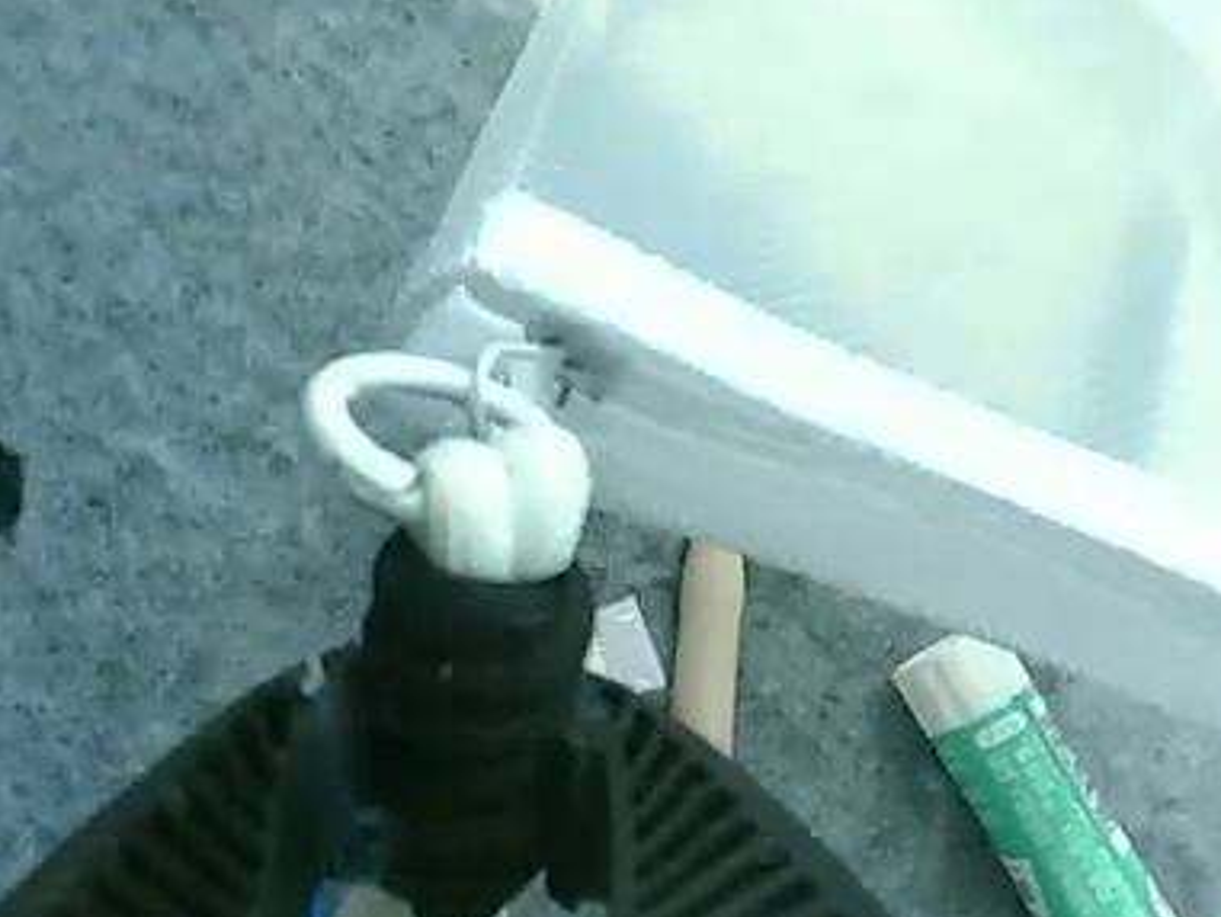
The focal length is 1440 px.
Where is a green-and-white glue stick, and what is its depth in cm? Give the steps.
Location: (1071, 870)
Edges: (1029, 910), (1132, 847)
Apparent size = sqrt((1132 - 1029)^2 + (910 - 847)^2) = 121 px
True size ≈ 1.9 cm
Depth = focal length * true size / apparent size = 1440 * 1.9 / 121 = 22.6 cm
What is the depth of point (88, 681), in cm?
23.9
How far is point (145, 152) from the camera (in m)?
0.260
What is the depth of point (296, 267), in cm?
25.8
